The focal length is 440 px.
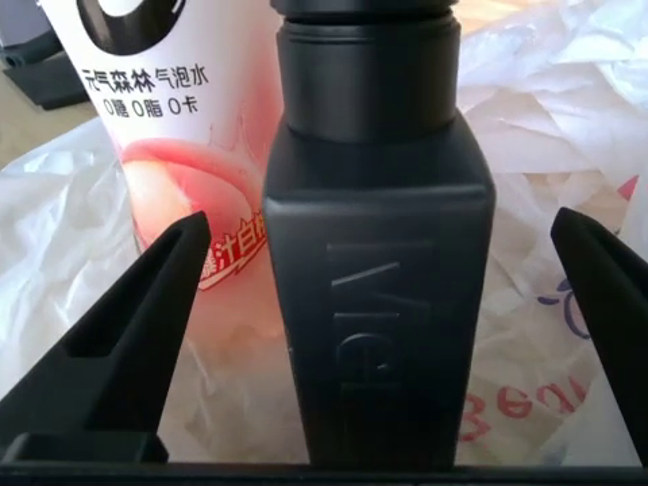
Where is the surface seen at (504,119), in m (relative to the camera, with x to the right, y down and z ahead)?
(0.098, -0.067, 0.232)

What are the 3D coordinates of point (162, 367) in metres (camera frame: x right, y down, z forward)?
(-0.033, 0.026, 0.092)

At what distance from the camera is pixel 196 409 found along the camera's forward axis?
136mm

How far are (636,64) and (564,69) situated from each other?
2.9 centimetres

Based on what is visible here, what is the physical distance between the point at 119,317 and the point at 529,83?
21.4cm

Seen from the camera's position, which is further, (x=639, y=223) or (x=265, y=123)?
(x=639, y=223)

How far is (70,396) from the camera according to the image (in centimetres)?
6.9

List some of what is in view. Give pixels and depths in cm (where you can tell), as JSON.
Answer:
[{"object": "pink bottle", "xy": [178, 176], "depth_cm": 11.9}, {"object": "bag", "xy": [624, 162], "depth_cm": 18.1}, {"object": "black bottle", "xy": [378, 270]}]

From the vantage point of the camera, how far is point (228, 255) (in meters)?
0.132

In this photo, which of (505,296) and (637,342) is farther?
(505,296)

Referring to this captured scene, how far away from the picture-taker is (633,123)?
7.07 inches

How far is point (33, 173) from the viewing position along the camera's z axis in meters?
0.157

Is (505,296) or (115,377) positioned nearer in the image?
(115,377)

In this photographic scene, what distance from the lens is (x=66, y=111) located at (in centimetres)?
45.7

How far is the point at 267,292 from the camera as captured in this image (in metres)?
0.141

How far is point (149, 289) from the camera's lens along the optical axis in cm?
9.3

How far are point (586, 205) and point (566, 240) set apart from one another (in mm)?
95

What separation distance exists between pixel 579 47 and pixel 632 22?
0.072ft
